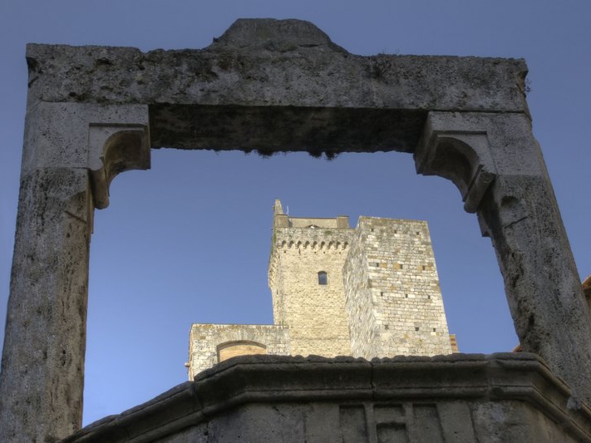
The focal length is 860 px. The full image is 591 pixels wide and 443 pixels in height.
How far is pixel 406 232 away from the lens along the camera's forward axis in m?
28.9

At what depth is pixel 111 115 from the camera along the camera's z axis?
5.95m

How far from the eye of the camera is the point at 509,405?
3802mm

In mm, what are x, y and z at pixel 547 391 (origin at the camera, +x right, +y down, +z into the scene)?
(1168, 790, 3978)

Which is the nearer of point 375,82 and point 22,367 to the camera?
point 22,367

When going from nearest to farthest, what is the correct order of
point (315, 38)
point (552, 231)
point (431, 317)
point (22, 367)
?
point (22, 367)
point (552, 231)
point (315, 38)
point (431, 317)

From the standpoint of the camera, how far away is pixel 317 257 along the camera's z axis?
140 feet

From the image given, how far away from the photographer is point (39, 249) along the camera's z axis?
17.1 ft

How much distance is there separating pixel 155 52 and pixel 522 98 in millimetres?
2796

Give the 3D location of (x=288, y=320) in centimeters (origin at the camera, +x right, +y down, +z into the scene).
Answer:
(-35, 462, 4006)

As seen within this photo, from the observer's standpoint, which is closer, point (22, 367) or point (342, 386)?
point (342, 386)

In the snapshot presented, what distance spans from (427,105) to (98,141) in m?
2.39

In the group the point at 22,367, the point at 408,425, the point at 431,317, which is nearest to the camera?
the point at 408,425

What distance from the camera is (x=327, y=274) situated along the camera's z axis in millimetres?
42246

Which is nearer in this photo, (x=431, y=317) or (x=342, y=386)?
(x=342, y=386)

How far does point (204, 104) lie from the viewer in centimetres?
612

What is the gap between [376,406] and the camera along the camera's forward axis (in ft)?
12.3

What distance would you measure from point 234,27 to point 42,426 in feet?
11.8

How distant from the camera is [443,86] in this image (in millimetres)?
6462

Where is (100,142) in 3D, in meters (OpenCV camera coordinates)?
(-1.31, -0.53, 5.80)

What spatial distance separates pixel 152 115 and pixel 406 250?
22819 millimetres

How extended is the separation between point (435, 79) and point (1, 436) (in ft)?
13.0

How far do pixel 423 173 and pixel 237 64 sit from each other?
1618mm
